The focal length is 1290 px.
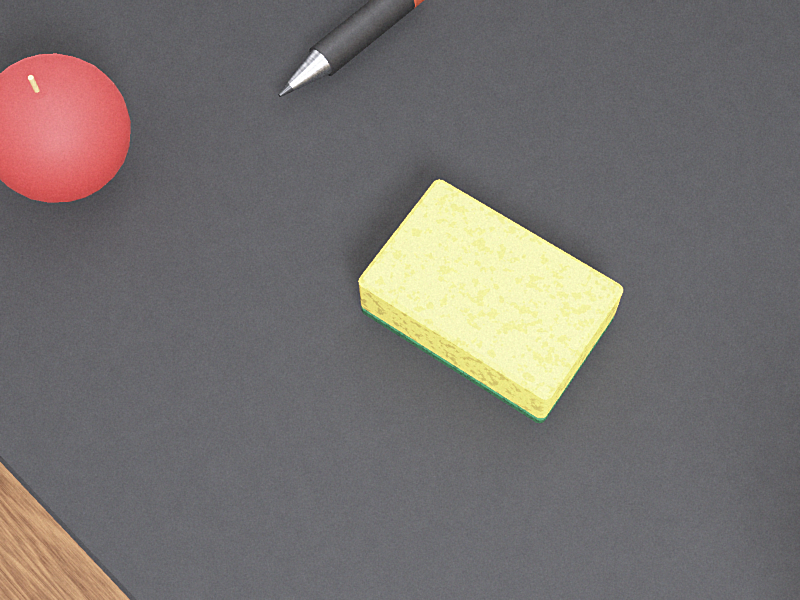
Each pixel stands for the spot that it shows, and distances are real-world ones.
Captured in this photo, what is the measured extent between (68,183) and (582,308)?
242mm

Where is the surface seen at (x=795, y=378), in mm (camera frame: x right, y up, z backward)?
(182, -36, -590)

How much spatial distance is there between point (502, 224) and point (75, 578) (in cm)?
103.9

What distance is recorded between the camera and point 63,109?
0.582 meters

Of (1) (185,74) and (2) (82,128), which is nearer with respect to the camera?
(2) (82,128)

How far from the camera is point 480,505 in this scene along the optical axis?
22.33 inches

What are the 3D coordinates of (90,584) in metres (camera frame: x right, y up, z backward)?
(-0.353, -0.325, -1.468)

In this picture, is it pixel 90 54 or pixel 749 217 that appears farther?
pixel 90 54

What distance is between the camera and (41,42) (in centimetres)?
67.3

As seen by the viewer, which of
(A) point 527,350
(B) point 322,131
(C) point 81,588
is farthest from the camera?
(C) point 81,588

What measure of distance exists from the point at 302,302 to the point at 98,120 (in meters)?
0.126

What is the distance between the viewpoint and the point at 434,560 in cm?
55.7

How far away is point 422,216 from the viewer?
23.19 inches

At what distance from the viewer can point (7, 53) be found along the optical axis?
26.41 inches

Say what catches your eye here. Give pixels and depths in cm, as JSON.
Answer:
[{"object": "sponge", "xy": [489, 299], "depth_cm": 57.1}]

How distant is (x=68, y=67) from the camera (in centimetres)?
59.4

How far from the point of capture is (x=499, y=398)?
0.585m

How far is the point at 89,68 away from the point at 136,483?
0.637ft
